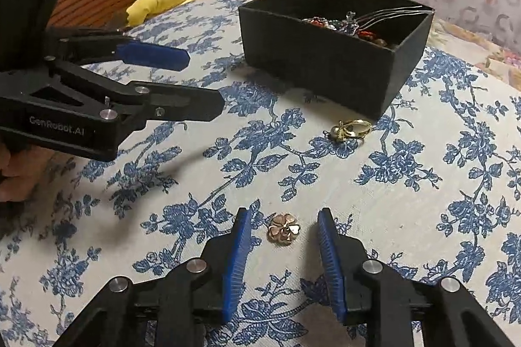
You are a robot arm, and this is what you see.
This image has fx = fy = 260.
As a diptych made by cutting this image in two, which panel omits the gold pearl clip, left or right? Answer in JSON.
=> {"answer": "left"}
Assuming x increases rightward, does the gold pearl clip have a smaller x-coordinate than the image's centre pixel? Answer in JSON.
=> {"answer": "no"}
